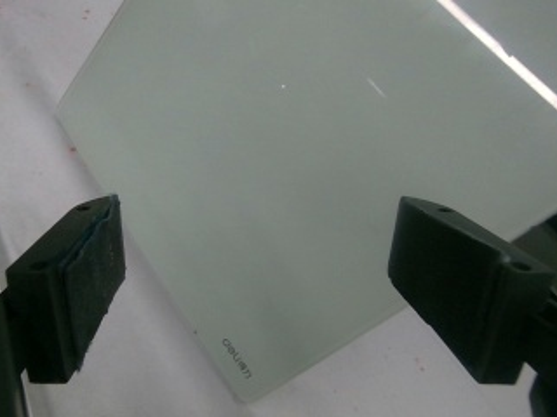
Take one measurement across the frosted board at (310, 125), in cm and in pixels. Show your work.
True size: about 18.1 cm
Endpoints: (135, 237), (464, 28)
Size in the image = sqrt((464 - 135)^2 + (237 - 28)^2) = 390 px
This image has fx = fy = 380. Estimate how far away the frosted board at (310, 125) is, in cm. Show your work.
Distance = focal length * true size / size in the image = 380 * 18.1 / 390 = 17.6 cm
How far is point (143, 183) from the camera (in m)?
0.214
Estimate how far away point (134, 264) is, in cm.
21.2
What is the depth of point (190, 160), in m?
0.197
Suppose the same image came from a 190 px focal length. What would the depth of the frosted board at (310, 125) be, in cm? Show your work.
Distance = focal length * true size / size in the image = 190 * 18.1 / 390 = 8.8 cm
